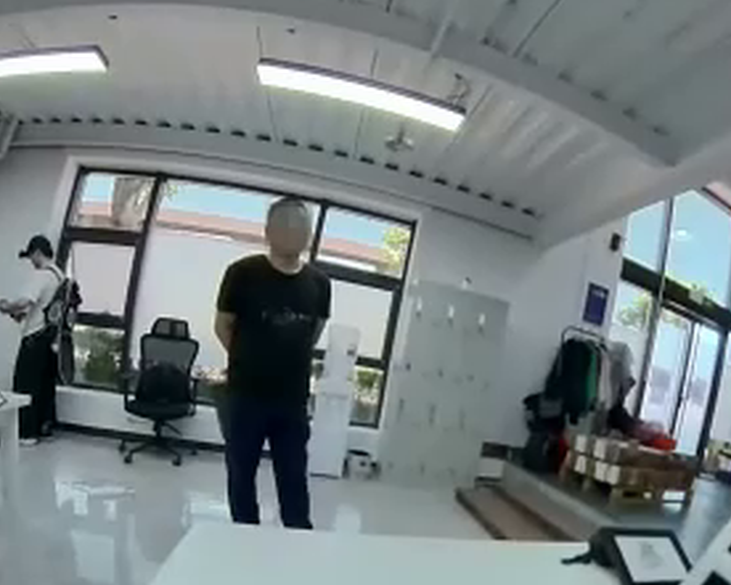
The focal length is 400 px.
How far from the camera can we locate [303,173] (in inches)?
157.24

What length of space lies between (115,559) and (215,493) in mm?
1038

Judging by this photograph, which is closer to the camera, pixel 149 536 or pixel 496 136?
pixel 149 536

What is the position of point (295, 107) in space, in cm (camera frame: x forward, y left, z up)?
(329.8, 56.6, 144.9)

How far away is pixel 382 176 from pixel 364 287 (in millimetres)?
1063

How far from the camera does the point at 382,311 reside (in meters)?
4.111

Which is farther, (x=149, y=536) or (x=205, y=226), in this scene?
(x=205, y=226)

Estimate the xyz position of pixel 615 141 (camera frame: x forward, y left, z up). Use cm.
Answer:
(224.9, -144.3, 103.0)

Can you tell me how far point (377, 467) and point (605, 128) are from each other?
3.069 m

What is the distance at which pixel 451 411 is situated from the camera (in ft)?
10.966

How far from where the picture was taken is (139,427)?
3477 millimetres

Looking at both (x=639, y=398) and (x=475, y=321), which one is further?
(x=639, y=398)

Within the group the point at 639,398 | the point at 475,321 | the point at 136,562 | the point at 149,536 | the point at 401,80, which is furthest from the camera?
the point at 639,398

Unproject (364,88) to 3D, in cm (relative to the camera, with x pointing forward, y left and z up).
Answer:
(229.2, 3.9, 112.2)

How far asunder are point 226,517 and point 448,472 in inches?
77.79

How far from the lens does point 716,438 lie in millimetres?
4138

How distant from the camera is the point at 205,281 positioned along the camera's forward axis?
13.141 feet

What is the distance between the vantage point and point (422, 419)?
130.14 inches

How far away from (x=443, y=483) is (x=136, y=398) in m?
2.767

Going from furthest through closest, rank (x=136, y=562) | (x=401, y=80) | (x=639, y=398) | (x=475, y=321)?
(x=639, y=398), (x=475, y=321), (x=401, y=80), (x=136, y=562)

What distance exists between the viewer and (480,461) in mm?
3546

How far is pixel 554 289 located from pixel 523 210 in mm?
899

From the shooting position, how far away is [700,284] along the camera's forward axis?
4.393m
